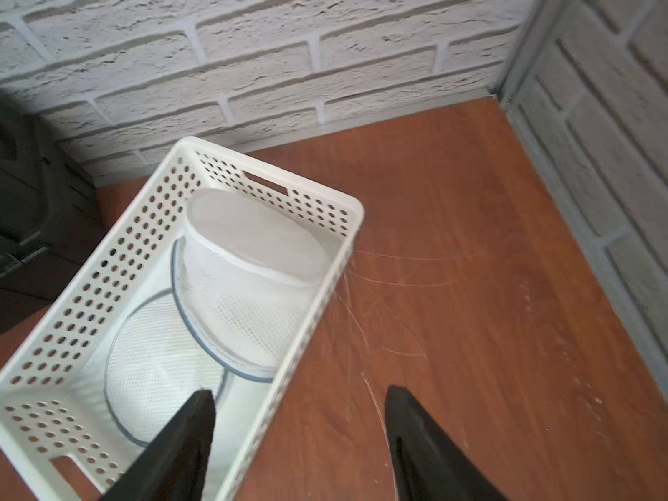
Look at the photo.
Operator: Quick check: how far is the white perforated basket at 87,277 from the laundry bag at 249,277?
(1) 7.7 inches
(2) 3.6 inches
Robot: 1
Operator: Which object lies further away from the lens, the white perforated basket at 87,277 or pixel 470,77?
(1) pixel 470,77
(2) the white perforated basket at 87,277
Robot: 1
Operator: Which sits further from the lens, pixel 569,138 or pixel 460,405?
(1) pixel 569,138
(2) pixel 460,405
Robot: 1
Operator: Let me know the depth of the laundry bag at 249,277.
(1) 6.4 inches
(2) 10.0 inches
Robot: 2
